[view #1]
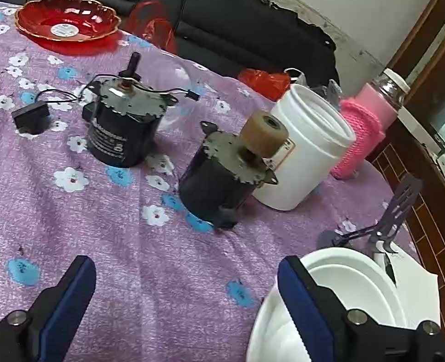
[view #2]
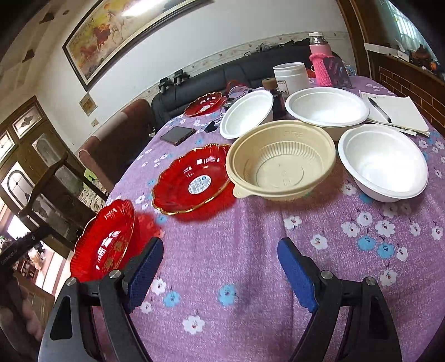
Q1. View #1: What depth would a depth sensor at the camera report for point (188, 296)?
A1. roughly 175 millimetres

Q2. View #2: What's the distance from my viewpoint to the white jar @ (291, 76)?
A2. roughly 297 millimetres

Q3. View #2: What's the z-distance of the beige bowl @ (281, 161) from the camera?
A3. roughly 251 millimetres

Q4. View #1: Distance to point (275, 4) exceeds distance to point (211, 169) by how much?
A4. roughly 1013 millimetres

